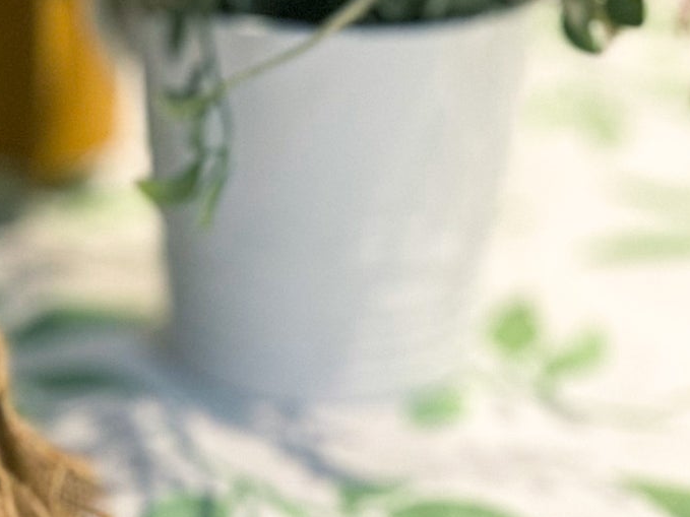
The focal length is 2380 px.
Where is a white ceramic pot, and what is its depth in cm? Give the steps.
Location: (342, 204)
Opposite edges: (248, 392), (432, 23)
Size in the image = sqrt((432 - 248)^2 + (392 - 23)^2) = 412 px
Physical size: about 14.6 cm
Depth = focal length * physical size / size in the image = 2380 * 14.6 / 412 = 84.3 cm
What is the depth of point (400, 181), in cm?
83.0
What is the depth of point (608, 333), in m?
0.93
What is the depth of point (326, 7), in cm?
82.9
